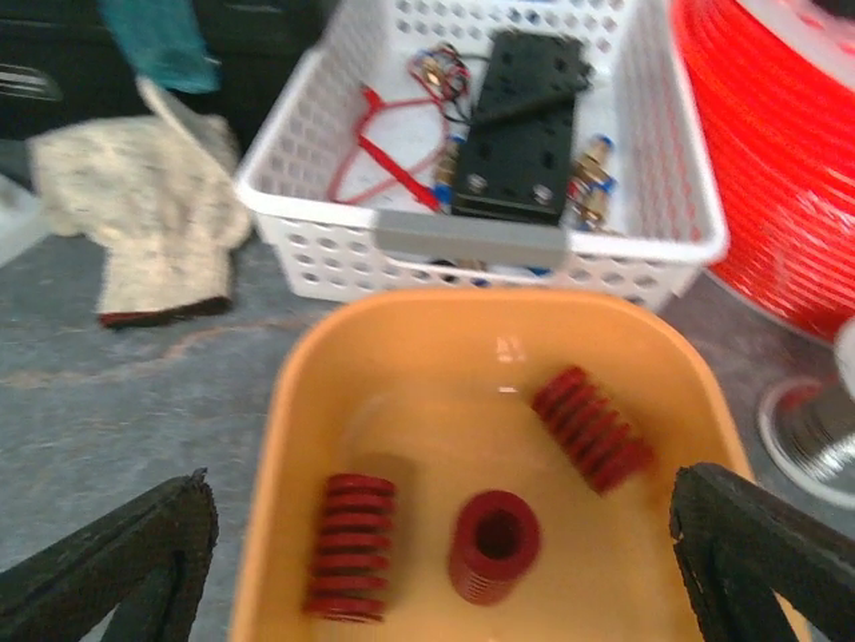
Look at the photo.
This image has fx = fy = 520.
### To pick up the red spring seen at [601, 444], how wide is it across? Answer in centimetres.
2.9 cm

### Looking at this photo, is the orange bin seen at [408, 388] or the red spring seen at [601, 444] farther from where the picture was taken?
the orange bin

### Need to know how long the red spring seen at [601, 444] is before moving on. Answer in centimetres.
5.0 cm

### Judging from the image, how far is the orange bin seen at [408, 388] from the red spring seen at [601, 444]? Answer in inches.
3.6 in

